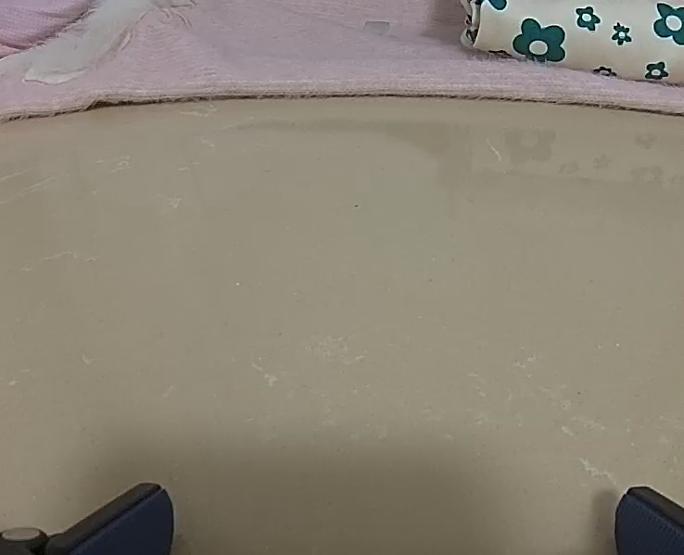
<question>Could you estimate how far the spot at pixel [487, 538] is from the camera? Reply in plain English.</question>
<answer>The distance between the lens and the spot at pixel [487, 538] is 0.15 metres.</answer>
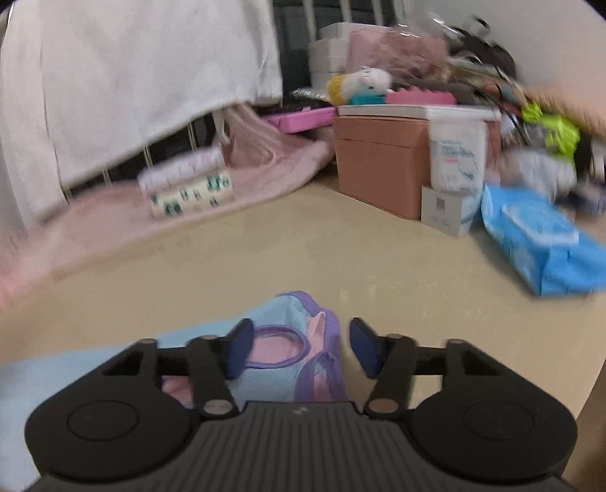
<question>Could you estimate how far the spot at pixel [334, 290] is from the camera? Reply in plain English.</question>
<answer>The distance between the lens and the spot at pixel [334, 290] is 0.25 metres.</answer>
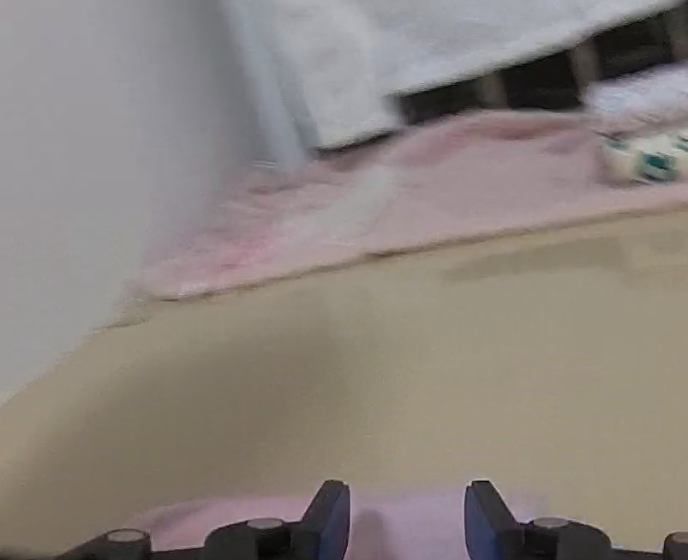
<question>Could you estimate how far the spot at pixel [265, 112] is from the camera? Reply in plain English.</question>
<answer>The distance between the lens and the spot at pixel [265, 112] is 1.04 metres.</answer>
